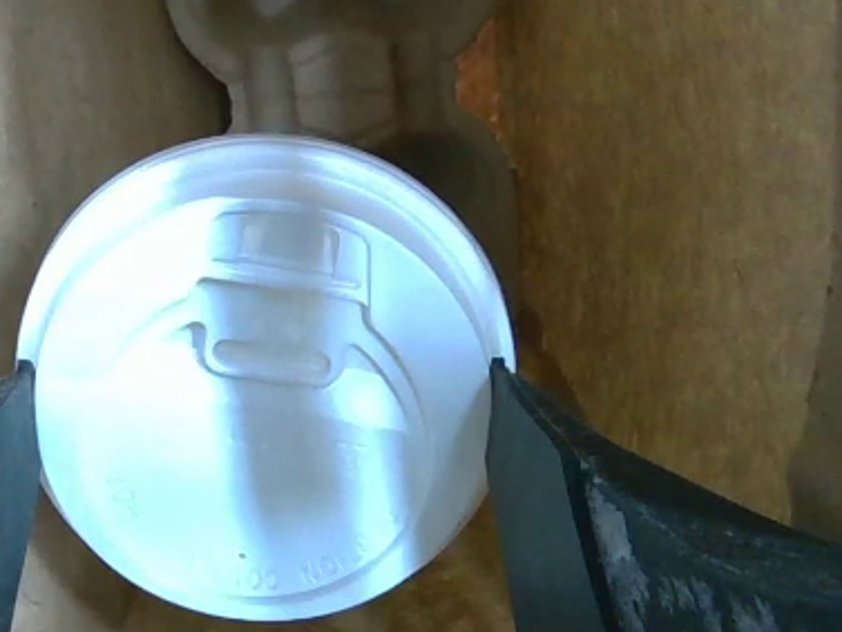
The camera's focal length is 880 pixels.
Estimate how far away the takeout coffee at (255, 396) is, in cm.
15.1
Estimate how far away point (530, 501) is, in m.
0.11
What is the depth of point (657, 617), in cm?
7.1
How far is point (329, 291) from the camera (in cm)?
14.0
